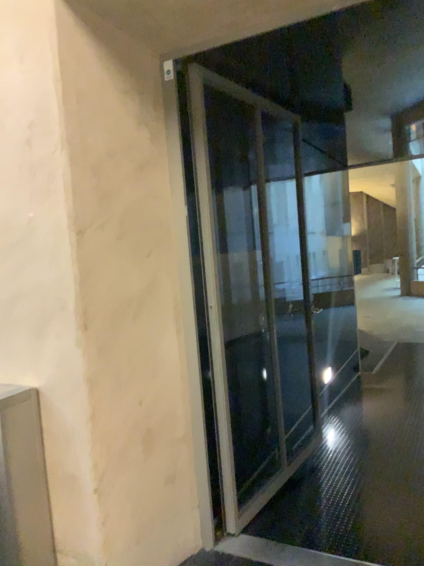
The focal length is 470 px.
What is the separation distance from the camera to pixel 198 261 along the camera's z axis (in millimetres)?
2424

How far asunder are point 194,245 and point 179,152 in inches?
18.8

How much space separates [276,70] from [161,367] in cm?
216

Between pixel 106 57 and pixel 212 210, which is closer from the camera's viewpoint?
pixel 106 57

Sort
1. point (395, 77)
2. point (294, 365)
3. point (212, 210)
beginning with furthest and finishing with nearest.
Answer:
point (294, 365) → point (395, 77) → point (212, 210)

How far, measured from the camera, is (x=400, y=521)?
2639 mm

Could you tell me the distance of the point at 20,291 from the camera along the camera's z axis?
212cm

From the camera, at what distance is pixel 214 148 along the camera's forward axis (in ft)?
8.68

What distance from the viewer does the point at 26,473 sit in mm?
2057

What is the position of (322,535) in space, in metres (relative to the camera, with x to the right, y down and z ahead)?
(0.60, 1.39, 2.53)

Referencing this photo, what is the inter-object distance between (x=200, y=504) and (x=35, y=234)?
63.5 inches

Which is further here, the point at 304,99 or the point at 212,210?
the point at 304,99

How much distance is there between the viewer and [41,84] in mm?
1960

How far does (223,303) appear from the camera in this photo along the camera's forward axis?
2525 mm

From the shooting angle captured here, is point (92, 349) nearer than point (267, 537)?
Yes

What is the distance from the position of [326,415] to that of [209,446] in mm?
1509

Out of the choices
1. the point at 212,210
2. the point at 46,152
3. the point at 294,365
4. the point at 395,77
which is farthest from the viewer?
the point at 294,365

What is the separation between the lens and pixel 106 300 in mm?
2074

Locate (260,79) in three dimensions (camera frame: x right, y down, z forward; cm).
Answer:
(32, -129, 306)

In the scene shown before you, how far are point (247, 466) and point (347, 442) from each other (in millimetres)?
1012

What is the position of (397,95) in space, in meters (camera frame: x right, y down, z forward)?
(1.19, -1.16, 3.00)

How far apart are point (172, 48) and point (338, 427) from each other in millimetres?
2897

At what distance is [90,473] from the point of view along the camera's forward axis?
6.56ft
